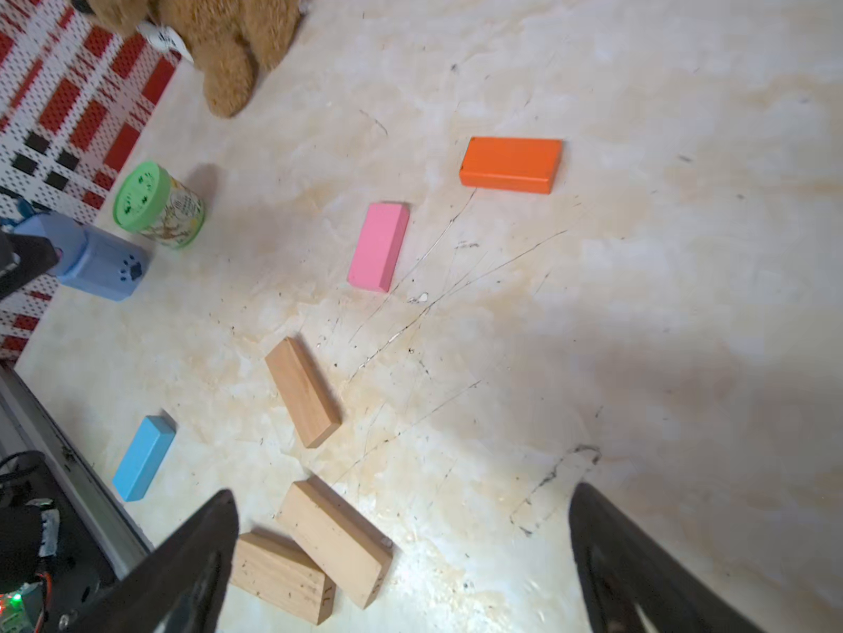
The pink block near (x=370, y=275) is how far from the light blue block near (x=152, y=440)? 22.5 cm
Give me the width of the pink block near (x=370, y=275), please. 3.2 cm
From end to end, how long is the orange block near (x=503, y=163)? 6.1 cm
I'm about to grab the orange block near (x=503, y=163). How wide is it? 3.3 cm
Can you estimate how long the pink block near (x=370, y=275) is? 6.2 cm
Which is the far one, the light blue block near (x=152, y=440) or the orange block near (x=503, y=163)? The light blue block
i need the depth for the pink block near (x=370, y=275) 25.6 cm
